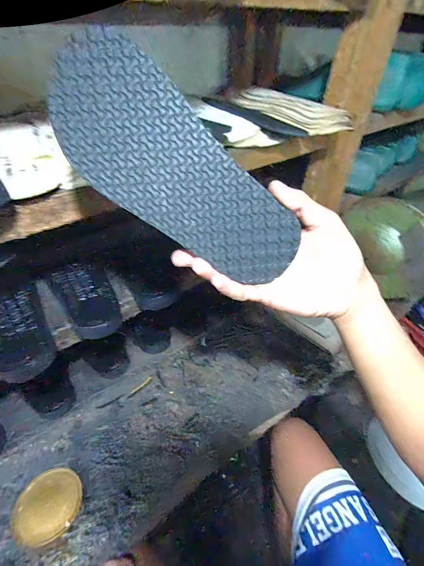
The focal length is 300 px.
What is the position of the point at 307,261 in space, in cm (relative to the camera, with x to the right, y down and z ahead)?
(8.8, -2.0, 27.1)

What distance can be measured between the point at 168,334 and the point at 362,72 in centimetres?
65.7

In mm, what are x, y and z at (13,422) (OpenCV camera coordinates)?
(-360, 253, 534)

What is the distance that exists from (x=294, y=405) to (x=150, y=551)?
1.114 feet

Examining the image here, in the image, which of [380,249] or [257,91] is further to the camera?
[380,249]

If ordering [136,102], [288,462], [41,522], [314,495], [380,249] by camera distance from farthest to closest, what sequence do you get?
[380,249], [288,462], [314,495], [41,522], [136,102]

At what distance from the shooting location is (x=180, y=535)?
46.6 centimetres

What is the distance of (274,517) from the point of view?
50.7 centimetres

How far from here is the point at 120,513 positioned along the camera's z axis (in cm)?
46.0

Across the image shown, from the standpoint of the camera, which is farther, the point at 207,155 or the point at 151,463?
the point at 151,463

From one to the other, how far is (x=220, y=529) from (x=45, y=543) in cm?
26.2

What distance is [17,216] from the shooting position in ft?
1.053

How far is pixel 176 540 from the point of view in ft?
1.515

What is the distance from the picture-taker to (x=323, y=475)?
58.8cm

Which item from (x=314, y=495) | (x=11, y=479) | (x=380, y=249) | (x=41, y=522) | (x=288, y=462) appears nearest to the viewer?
(x=41, y=522)

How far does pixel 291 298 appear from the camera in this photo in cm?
27.4

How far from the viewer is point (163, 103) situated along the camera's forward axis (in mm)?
233

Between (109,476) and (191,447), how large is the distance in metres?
0.142

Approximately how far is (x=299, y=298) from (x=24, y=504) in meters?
0.519

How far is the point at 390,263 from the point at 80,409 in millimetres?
765

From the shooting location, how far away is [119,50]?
225mm

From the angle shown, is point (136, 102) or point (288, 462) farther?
point (288, 462)

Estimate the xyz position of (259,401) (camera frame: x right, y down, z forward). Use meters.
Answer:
(0.094, 0.236, 0.588)
